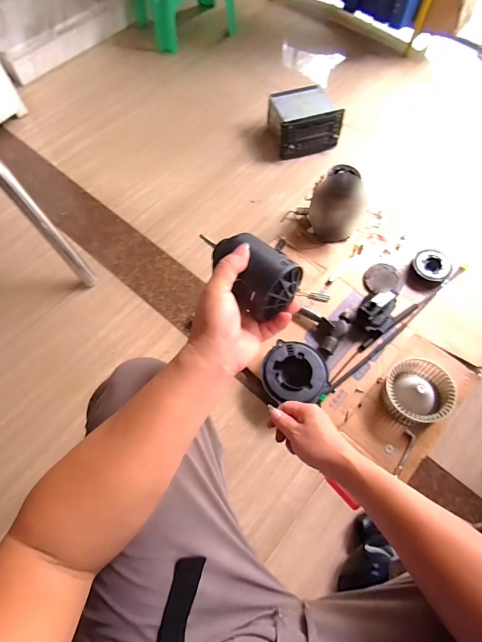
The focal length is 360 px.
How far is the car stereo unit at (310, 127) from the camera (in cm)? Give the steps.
Edges: (267, 122), (343, 122)
Physical size ≈ 25.5 cm
Size in the image = 343 − 267 = 76 px
Distance from the camera = focal length × physical size / size in the image = 360 × 25.5 / 76 = 120.8 cm
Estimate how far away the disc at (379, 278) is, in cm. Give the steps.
Edges: (362, 278), (400, 278)
Physical size ≈ 10.4 cm
Size in the image = 400 − 362 = 38 px
Distance from the camera = focal length × physical size / size in the image = 360 × 10.4 / 38 = 98.5 cm
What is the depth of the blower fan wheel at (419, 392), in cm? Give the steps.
Edges: (381, 392), (457, 392)
Physical size ≈ 17.4 cm
Size in the image = 457 − 381 = 76 px
Distance from the camera = focal length × physical size / size in the image = 360 × 17.4 / 76 = 82.4 cm
